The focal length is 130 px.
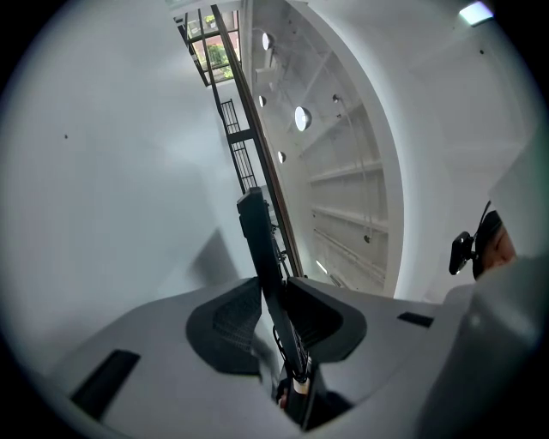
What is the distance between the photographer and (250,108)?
0.747 meters

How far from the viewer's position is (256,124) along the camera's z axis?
75.8cm

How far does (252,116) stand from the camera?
0.751m

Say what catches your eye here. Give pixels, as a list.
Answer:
- keyboard [258, 241]

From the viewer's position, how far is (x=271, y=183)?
2.775 ft

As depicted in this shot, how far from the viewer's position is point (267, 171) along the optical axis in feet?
2.725

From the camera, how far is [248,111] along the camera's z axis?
29.52 inches

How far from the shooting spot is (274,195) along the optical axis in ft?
2.816
